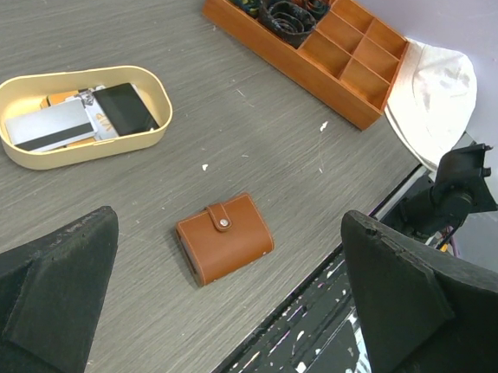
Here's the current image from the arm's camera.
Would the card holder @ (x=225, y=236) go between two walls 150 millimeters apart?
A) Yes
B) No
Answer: A
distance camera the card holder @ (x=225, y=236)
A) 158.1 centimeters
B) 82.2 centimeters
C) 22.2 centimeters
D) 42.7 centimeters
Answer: D
